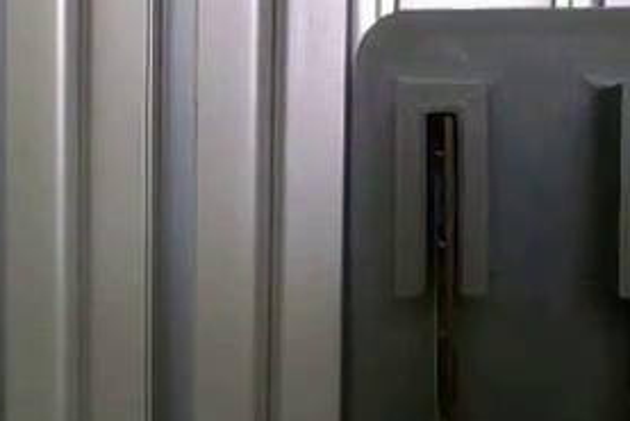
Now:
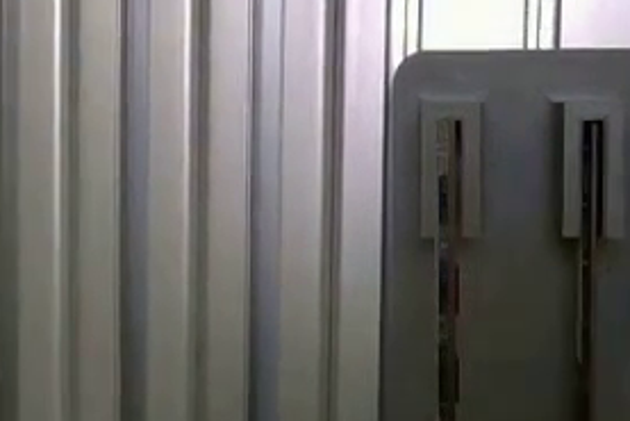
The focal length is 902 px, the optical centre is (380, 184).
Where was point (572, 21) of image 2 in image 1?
out of view
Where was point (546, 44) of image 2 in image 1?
[586, 0]
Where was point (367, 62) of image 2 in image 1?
[320, 24]
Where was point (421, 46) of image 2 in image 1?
[400, 1]
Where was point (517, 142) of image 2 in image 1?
[543, 145]
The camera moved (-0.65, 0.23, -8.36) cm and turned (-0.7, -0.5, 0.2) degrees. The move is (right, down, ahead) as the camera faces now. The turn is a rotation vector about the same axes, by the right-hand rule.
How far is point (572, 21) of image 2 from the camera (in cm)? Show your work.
Same point in image 1: out of view, so can't triangulate
Depth ≈ 25.1 cm
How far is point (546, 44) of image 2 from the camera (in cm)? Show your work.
Same point in image 1: (586, 0)
Lens distortion: small
Without the rotation = (586, 0) rotated by (0.7, 0.5, -0.2) degrees = (594, -13)
Disparity in y = -13 - 44 = -57 px
Pixels from centre = -13 - 184 = -197 px
Depth = (focal length · move down - pixels from centre · move ahead) / disparity = (902 · 0.23 - (-197) · (-8.36)) / (-57) = (207.46 - 1646.92) / (-57) = -1439.46 / (-57) = 25.3 cm
